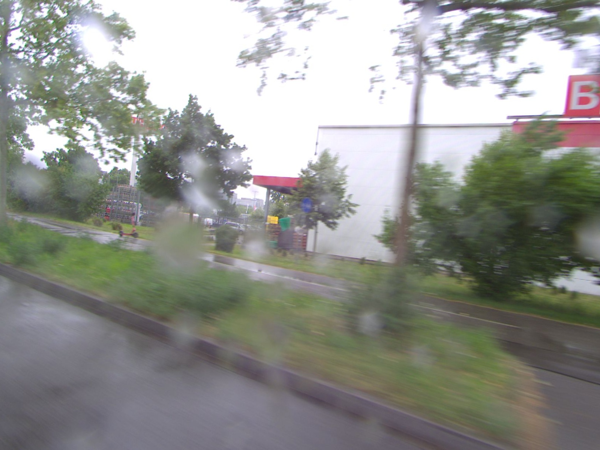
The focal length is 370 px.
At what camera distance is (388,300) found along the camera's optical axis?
5254 millimetres

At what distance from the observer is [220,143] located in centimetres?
2936

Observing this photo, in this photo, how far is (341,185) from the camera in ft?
73.3

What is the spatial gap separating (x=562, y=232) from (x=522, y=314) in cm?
228

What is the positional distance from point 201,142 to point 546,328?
24.2m

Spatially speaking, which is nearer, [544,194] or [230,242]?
[544,194]

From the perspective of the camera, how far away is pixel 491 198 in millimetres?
9871

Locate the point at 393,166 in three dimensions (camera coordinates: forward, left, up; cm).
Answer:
(2449, -613, 367)

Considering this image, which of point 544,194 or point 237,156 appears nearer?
point 544,194

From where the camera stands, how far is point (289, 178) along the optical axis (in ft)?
114

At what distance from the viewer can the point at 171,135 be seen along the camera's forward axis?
89.8 ft

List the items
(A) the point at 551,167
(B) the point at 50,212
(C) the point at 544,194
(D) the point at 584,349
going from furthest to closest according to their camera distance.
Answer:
(B) the point at 50,212 > (C) the point at 544,194 > (A) the point at 551,167 > (D) the point at 584,349

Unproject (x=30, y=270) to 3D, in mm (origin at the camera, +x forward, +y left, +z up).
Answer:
(7348, 5383, -887)

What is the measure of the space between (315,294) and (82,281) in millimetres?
4929

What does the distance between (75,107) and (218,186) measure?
15153 mm

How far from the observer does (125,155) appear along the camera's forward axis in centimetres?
1387

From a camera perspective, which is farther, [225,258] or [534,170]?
[225,258]

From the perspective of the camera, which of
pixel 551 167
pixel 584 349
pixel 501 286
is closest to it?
pixel 584 349

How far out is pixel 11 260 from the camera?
8.06 meters

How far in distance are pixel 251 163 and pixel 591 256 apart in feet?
76.5

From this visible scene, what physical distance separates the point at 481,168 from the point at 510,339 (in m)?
5.67

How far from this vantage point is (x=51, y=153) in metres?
48.3

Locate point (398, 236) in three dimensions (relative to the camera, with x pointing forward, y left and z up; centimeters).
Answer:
(538, -143, -17)
